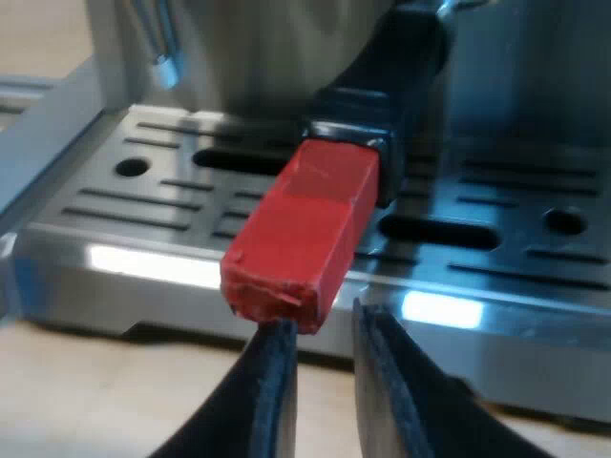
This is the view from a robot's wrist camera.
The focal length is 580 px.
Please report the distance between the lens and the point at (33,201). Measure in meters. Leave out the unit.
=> 0.308
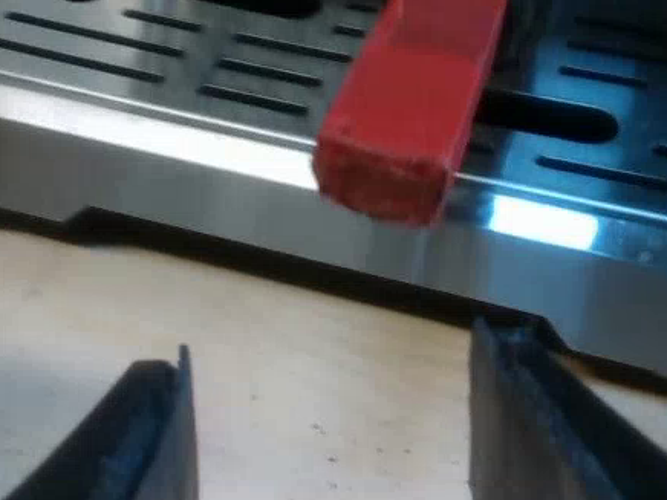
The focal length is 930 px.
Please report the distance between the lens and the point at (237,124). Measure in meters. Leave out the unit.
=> 0.293
